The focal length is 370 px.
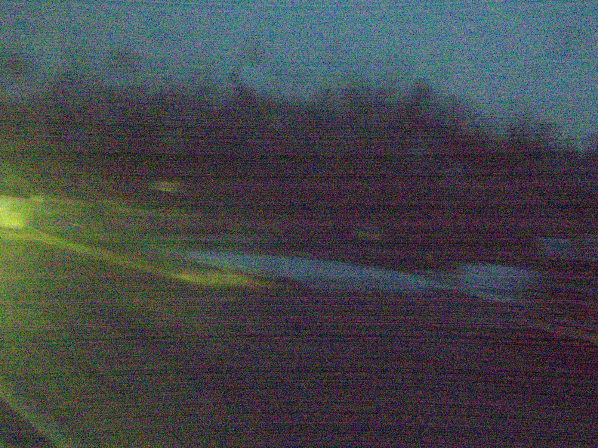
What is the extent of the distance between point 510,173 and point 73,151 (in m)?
25.2

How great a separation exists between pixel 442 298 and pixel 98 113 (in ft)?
32.6

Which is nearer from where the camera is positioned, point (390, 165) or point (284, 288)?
point (284, 288)

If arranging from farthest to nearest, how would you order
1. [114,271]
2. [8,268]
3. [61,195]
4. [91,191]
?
[91,191], [61,195], [114,271], [8,268]

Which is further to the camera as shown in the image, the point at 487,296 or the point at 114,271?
the point at 487,296

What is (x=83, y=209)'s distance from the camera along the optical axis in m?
9.76

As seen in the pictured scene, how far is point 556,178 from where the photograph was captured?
49.6 meters

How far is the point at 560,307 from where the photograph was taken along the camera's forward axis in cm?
467

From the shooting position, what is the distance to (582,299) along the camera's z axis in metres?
4.49

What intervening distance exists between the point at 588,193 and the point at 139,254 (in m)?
49.4

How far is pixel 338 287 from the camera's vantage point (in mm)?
8765

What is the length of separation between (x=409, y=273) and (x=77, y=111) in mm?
10837

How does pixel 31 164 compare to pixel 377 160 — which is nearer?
pixel 377 160

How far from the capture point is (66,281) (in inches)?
252

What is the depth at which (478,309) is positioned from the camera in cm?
767

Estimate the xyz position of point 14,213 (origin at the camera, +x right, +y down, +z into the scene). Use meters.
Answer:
(-9.10, -0.33, 12.24)

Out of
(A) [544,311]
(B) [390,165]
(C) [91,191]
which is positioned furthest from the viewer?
(B) [390,165]

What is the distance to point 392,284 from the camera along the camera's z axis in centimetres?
994

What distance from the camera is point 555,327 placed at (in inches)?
182

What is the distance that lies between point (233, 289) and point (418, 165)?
1136cm

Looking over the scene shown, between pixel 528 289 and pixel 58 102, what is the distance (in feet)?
35.6

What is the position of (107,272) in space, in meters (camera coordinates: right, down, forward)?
(-4.07, 1.00, 8.04)

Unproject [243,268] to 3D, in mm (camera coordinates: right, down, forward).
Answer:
(-1331, 1056, 9007)
